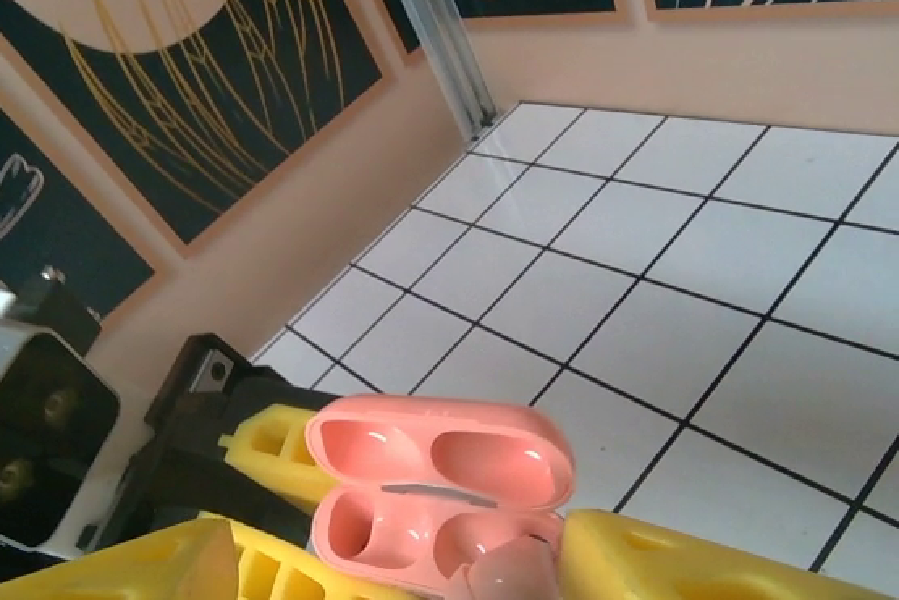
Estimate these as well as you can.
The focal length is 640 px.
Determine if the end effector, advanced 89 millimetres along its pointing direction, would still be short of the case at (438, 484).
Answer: No
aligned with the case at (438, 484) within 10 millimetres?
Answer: No
